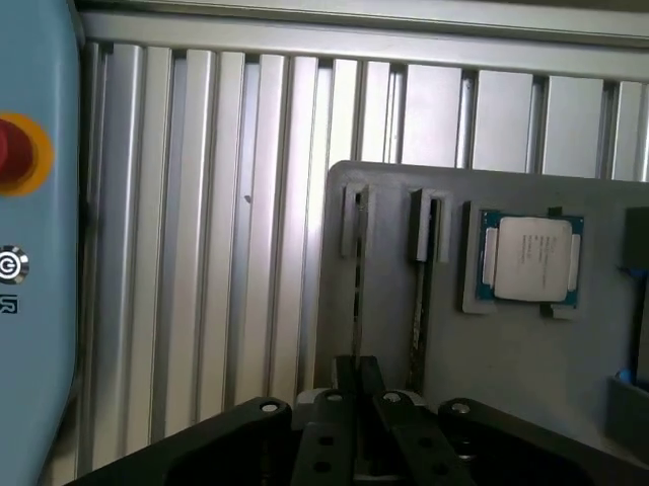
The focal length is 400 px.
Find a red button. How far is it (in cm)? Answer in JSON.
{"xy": [16, 152], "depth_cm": 16.3}
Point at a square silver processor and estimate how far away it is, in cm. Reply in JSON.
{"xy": [534, 248], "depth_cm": 20.0}
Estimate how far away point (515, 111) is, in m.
0.220
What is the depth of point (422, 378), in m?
0.211
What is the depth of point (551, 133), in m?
0.220
